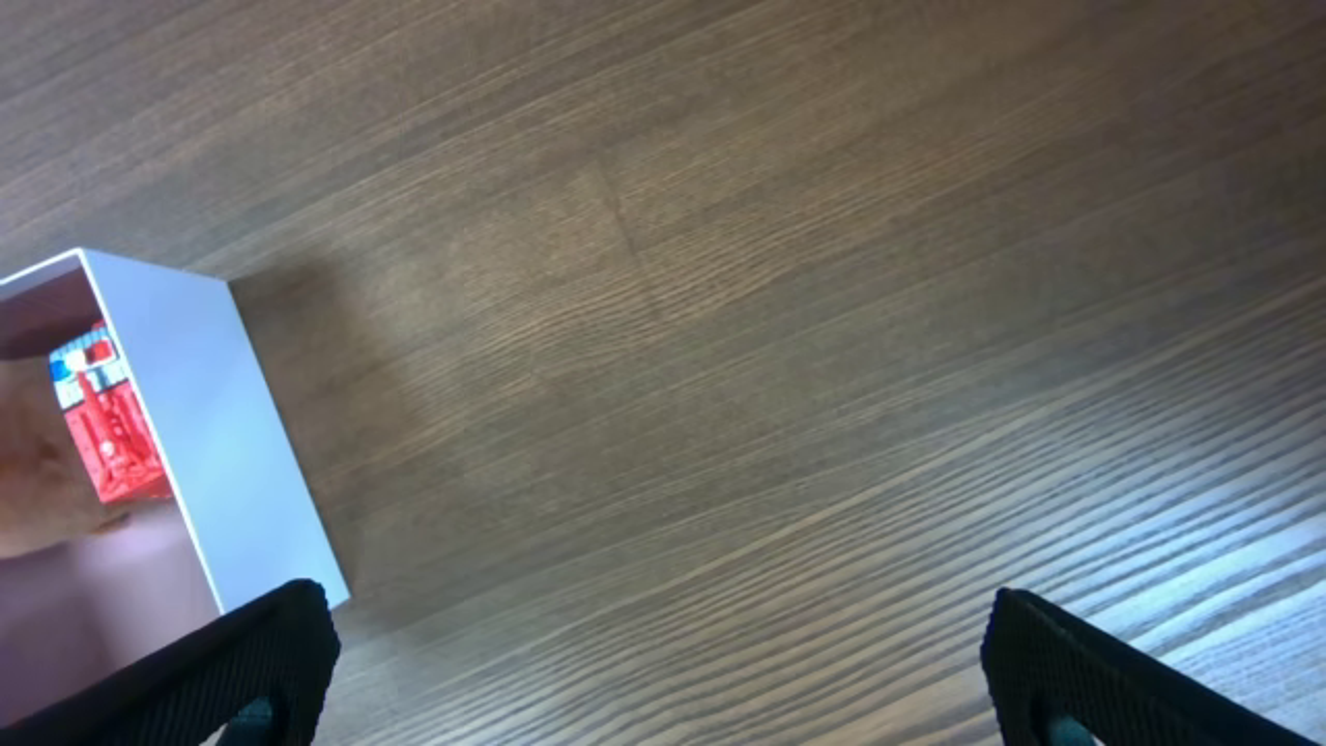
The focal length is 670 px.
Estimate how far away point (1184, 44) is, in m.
0.35
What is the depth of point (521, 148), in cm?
36.8
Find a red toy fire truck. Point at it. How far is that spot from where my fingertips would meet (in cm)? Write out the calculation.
Where the fingertips would meet: at (655, 617), depth ≈ 9.5 cm
Red toy fire truck: at (90, 374), depth ≈ 30.0 cm
Forward = object depth − fingertip depth = 30.0 − 9.5 = 20.5 cm
Right of the fingertips ≈ -25.6 cm
Down from the fingertips ≈ -3.3 cm
Straight-line distance = √(forward² + right² + down²) = √(20.5² + (-25.6)² + (-3.3)²) = 33.0 cm
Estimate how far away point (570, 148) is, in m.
0.37
